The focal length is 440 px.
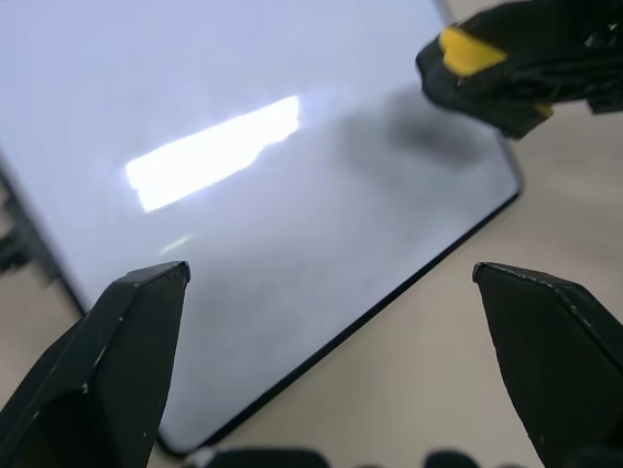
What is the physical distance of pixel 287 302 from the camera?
8.34 inches

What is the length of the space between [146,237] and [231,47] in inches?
4.23

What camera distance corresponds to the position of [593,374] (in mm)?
66

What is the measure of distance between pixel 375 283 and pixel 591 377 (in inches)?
6.90

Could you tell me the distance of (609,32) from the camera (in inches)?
7.97

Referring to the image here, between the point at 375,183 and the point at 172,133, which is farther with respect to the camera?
the point at 375,183

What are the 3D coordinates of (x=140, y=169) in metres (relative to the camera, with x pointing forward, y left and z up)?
(0.186, 0.074, 0.028)

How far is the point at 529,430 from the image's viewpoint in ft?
0.27

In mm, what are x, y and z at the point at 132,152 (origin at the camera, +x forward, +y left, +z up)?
(185, 77, 35)

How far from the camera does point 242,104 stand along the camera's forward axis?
21.7cm

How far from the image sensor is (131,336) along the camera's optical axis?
0.224 ft

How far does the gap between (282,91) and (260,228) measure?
76 millimetres

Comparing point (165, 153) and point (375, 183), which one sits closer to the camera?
point (165, 153)

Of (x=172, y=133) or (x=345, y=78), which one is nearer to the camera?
(x=172, y=133)

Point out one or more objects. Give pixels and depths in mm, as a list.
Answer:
- eraser (469, 54): 202 mm

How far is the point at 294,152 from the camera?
0.23 metres

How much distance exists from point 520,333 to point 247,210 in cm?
14.5

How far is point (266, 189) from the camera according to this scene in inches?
8.51
